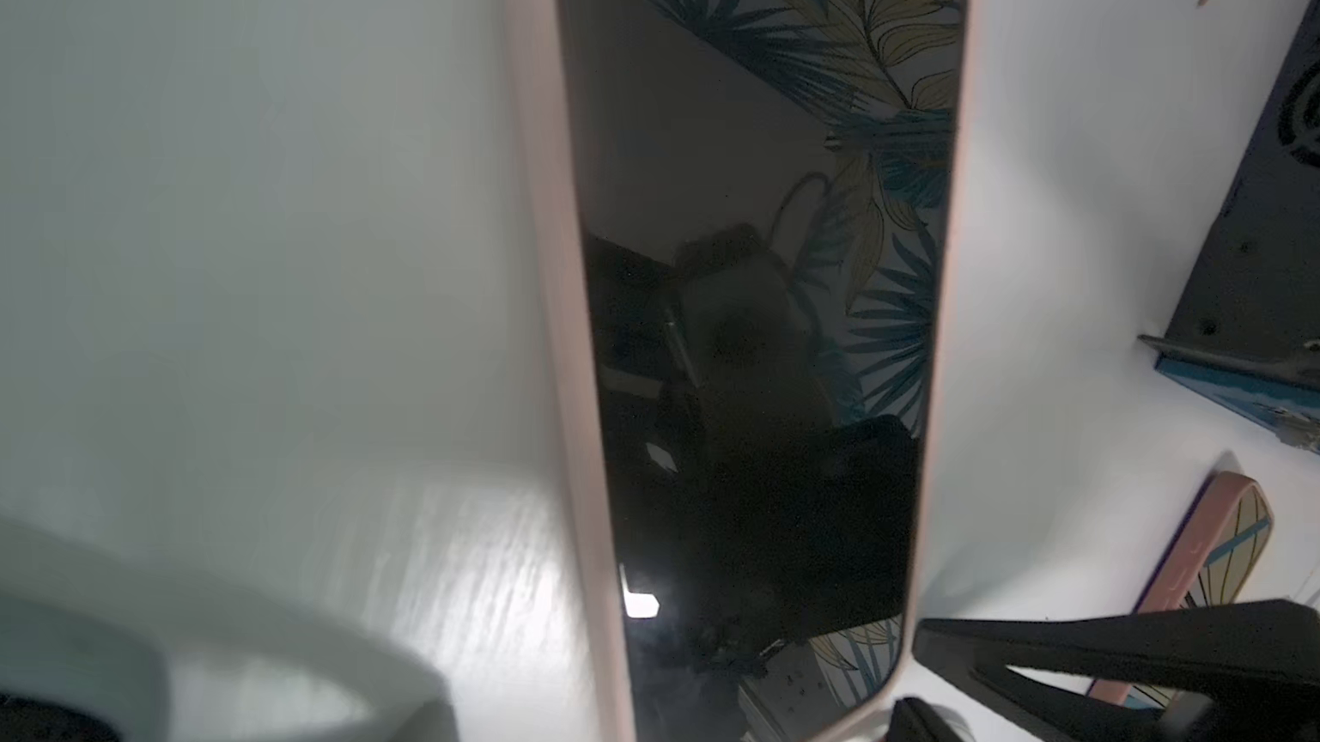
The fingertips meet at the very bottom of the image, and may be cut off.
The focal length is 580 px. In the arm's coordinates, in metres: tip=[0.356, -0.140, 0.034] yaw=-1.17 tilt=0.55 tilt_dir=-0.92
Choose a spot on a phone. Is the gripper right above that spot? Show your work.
Phone: pixel (1223, 535)
Spot straight below the gripper: (647, 688)
Offset right in the picture ≈ 0.269 m
Offset up in the picture ≈ -0.054 m, ignoring height (the point only appears above the landing spot because of the viewpoint)
Picture right, in the arm's axes = (cos(yaw), sin(yaw)) = (cos(-1.17), sin(-1.17)) = (0.390, -0.921)
Picture up, in the arm's axes = (-sin(yaw), cos(yaw)) = (0.921, 0.390)
Move = offset right × picture right + offset up × picture up = 0.269 × (0.390, -0.921) + (-0.054) × (0.921, 0.390) = (0.055, -0.269) m
New position = tip + move = (0.356, -0.140) + (0.055, -0.269) = (0.411, -0.409) m
Length of the move = √(0.055² + (-0.269)²) = 0.275 m
Lined up (within 0.02 m)? 0.275 ≥ 0.02, so no
